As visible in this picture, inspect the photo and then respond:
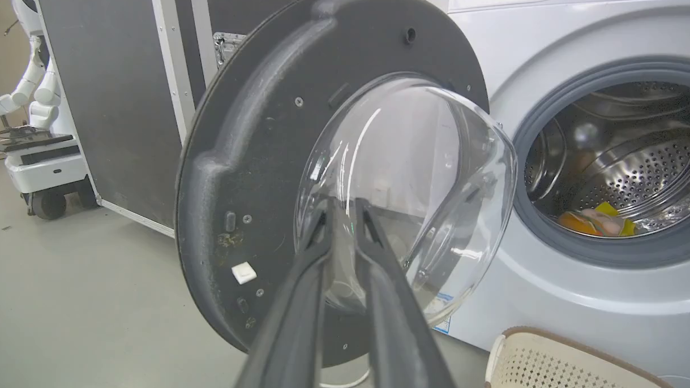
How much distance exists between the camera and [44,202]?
5.016ft

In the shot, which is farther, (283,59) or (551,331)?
(551,331)

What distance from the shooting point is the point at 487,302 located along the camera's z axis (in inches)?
23.59

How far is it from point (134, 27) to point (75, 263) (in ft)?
3.318

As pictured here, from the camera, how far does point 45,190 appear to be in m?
1.537

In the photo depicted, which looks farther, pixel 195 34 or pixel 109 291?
pixel 109 291

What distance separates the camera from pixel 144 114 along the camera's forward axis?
0.807 metres

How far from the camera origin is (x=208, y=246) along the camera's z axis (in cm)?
21.9

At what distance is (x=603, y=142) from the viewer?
2.272 feet

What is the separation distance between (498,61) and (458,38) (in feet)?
0.553

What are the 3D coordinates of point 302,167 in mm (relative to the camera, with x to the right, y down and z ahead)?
(-38, -24, 251)

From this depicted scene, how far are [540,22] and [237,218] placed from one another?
515 mm

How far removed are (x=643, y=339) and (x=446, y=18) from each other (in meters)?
0.637

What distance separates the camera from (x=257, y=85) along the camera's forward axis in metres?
0.218

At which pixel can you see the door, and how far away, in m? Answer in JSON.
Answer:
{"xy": [243, 133], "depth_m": 0.215}

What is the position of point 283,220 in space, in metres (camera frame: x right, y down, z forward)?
(-0.056, 0.024, 0.253)

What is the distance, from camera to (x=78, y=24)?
2.787 feet
